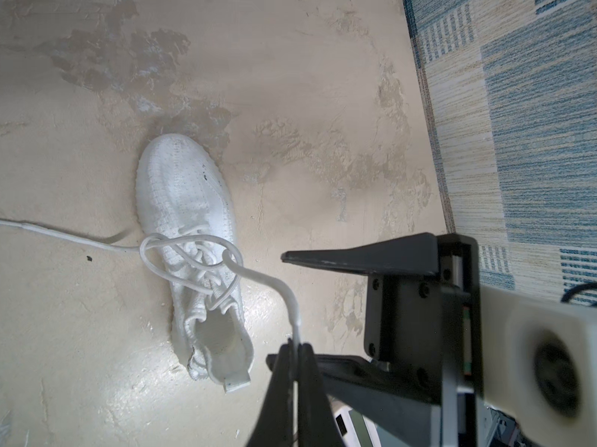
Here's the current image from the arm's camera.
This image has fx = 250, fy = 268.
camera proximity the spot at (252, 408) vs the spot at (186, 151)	the spot at (186, 151)
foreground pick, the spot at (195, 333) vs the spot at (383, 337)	the spot at (383, 337)
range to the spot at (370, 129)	45.6 centimetres
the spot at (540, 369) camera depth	8.4 centimetres
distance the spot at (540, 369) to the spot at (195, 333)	23.0 centimetres
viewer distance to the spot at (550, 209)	50.5 centimetres
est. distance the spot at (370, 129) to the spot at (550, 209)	40.2 centimetres
